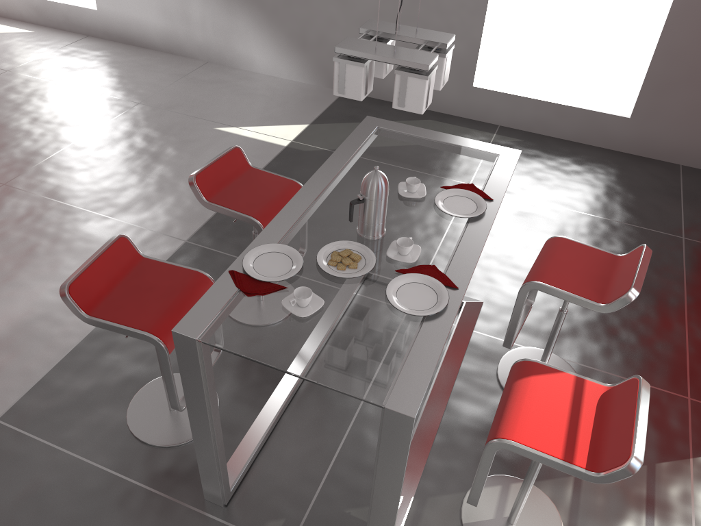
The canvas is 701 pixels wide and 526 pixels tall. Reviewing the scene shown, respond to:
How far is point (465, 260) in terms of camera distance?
224 centimetres

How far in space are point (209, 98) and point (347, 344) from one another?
4.20m

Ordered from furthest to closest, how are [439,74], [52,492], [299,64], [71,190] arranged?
[299,64] → [71,190] → [52,492] → [439,74]

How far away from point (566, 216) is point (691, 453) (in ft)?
6.26

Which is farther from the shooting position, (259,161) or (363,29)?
(259,161)

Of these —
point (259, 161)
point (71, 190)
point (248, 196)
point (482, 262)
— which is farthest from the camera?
point (259, 161)

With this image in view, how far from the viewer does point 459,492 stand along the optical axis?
2605 mm

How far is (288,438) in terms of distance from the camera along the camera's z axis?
2.77m

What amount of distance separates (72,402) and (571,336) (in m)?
2.60

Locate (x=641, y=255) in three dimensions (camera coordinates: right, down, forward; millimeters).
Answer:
(1231, -33, 2566)

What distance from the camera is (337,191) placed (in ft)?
8.40

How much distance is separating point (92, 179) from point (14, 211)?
575mm

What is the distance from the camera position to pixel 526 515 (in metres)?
2.53

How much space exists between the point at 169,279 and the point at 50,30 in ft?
18.2

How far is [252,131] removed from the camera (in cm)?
505

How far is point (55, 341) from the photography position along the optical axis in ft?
10.4

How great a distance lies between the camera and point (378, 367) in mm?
1818

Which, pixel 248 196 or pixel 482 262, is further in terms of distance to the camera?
pixel 482 262

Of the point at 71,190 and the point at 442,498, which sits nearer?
the point at 442,498

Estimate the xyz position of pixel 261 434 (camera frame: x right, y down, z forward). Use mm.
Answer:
(-399, 771, 2730)

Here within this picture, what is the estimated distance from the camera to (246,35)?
5823 millimetres

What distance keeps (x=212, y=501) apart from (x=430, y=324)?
126cm

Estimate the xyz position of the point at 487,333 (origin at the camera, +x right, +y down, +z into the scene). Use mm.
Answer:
(760, 388, 3360)
